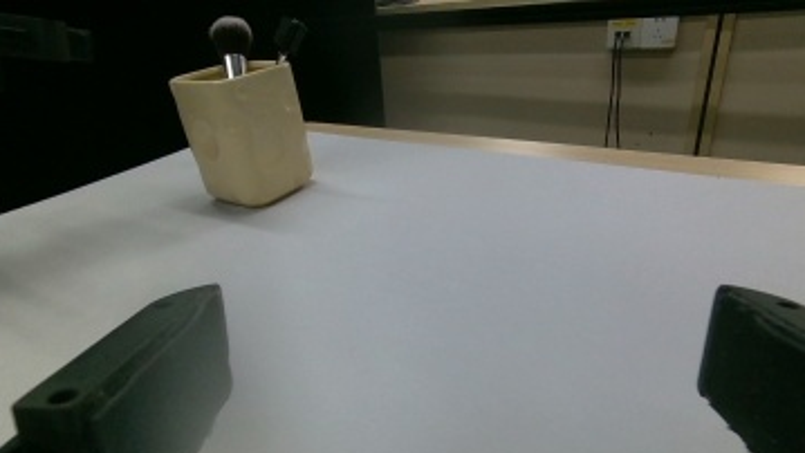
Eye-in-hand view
what move in the camera's directions, left/right, up/down and forward/back, gets the makeup brush @ 229,32 to where the beige cup @ 243,117 is?
Options: 17 millimetres right; 75 millimetres up; 14 millimetres back | 17 millimetres right; 75 millimetres down; 14 millimetres back
=> 17 millimetres right; 75 millimetres down; 14 millimetres back
Is the beige cup narrower than a width of 39 millimetres?
Options: No | Yes
=> No
